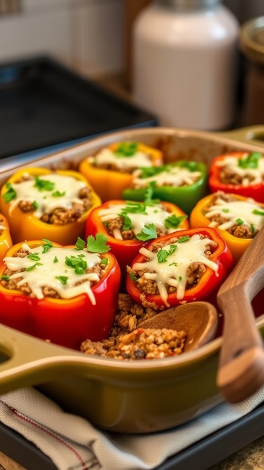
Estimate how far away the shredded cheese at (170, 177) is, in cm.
102.6
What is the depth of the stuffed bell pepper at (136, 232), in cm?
94.6
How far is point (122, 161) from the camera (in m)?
1.057
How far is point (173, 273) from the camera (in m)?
0.878
